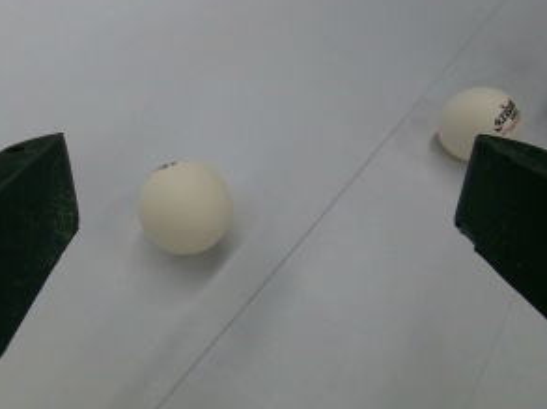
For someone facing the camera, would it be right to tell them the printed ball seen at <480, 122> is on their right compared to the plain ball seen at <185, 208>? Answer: No
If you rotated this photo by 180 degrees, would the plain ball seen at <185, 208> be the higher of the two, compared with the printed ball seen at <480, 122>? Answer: Yes
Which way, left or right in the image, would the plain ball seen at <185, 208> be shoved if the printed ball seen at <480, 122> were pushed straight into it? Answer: Left
